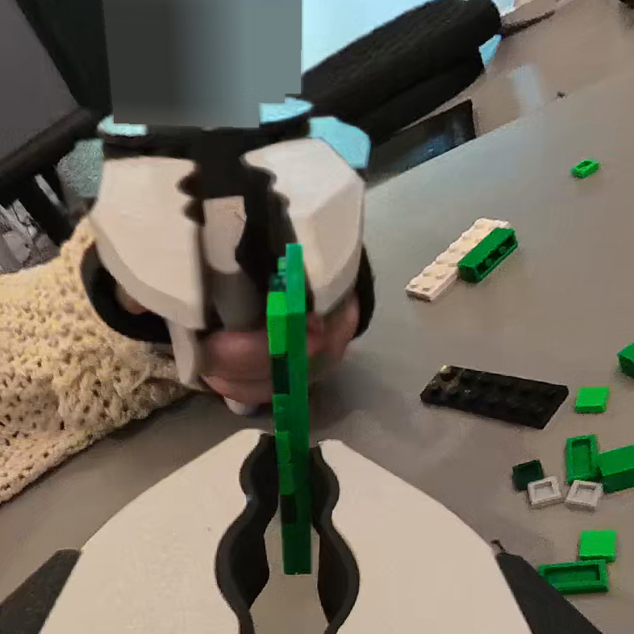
At what distance from the camera does the black studded plate at (x=494, y=396) appear?
21.3 cm

How far is the spot at (x=561, y=12) from where the picture was taken?
55.6 cm

What's the straight distance from the black studded plate at (x=494, y=396) over to the upright green assembly at (x=290, y=414)?
11.1 cm

depth of the spot at (x=306, y=165) relative to the upright green assembly at (x=290, y=414), how much more
8.1 cm

What's the camera's distance to the spot at (x=602, y=482)?
17.0 cm

How far are the spot at (x=602, y=482) and the spot at (x=362, y=15) from each other?
77.6 cm

Is distance camera to the spot at (x=530, y=530) smaller than 30 cm?
yes

